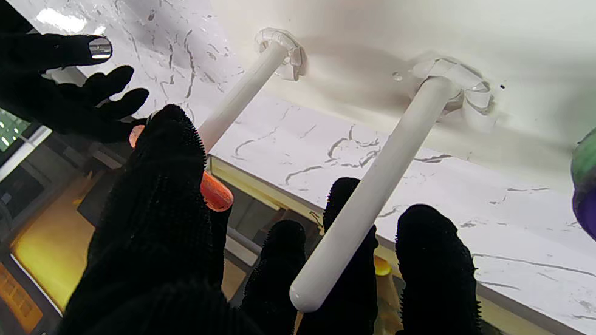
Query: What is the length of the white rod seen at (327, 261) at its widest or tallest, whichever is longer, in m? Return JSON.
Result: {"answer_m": 0.088}
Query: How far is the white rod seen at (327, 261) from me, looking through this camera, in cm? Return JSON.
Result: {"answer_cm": 9.6}
